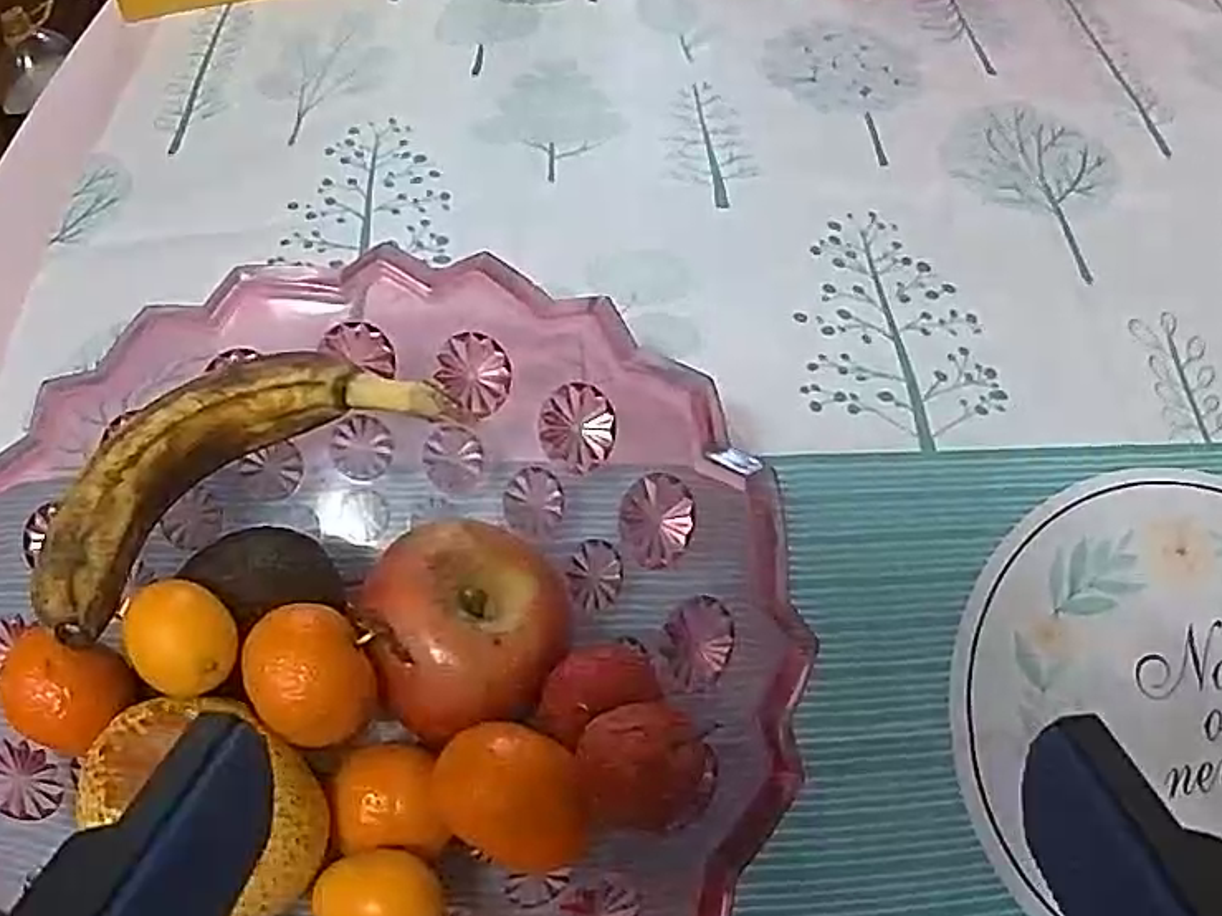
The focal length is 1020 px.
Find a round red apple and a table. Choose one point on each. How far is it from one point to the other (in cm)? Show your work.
Round red apple: pixel (470, 630), depth ≈ 27.8 cm
Table: pixel (974, 126), depth ≈ 48.7 cm
Offset across the image ≈ 31.1 cm
Depth offset = 48.7 - 27.8 = 20.9 cm
Total distance = sqrt(offset across the image^2 + depth offset^2) = sqrt(31.1^2 + 20.9^2) = 37.5 cm
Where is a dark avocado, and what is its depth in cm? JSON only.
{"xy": [263, 572], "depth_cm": 29.3}
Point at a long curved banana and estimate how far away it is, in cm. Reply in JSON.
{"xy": [197, 457], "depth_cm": 30.6}
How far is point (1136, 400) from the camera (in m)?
0.393
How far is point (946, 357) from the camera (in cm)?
40.4
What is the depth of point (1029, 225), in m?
0.448
